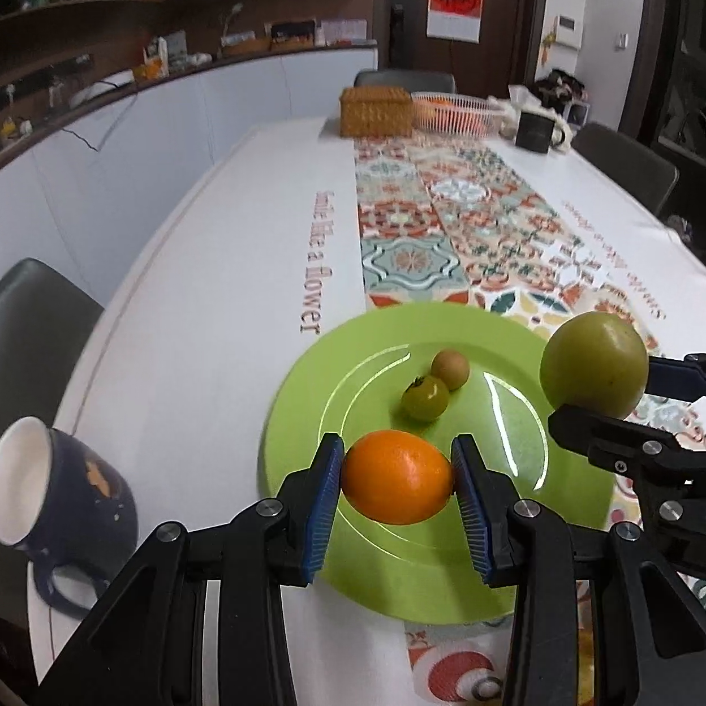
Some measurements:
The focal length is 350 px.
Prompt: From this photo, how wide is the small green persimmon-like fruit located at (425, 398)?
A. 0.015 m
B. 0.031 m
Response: B. 0.031 m

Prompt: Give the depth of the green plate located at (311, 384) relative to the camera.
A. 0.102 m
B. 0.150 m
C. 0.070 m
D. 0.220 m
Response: D. 0.220 m

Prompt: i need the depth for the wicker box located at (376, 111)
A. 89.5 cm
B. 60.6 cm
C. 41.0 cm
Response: B. 60.6 cm

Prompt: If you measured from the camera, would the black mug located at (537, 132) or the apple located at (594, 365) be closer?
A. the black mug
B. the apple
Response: B. the apple

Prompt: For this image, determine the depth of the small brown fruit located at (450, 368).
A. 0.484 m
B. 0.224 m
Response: B. 0.224 m

